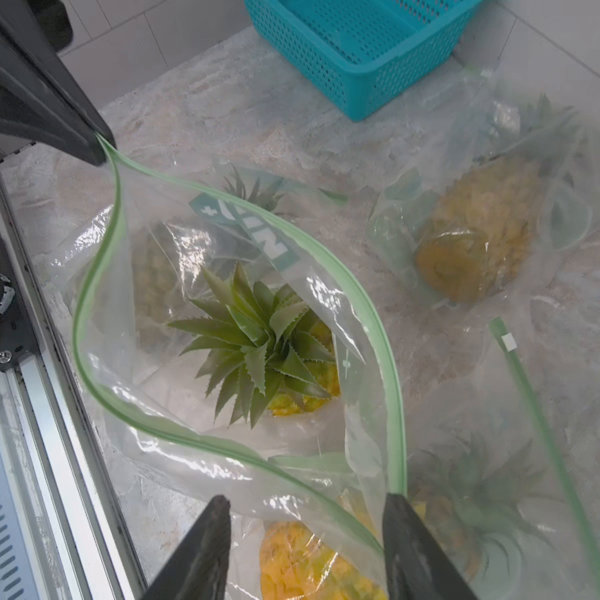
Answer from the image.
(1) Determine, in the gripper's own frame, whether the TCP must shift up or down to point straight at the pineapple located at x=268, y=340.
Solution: down
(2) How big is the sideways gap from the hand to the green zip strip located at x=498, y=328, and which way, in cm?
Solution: right: 22.5 cm
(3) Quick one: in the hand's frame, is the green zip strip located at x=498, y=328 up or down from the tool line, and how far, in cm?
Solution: down: 10.0 cm
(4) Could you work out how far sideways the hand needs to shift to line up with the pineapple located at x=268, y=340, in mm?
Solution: left: 27 mm
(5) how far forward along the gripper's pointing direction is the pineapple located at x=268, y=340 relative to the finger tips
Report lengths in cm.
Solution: 13.3 cm
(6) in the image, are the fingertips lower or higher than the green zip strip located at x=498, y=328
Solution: lower
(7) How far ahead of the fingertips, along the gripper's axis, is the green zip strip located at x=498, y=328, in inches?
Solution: 11.4 in
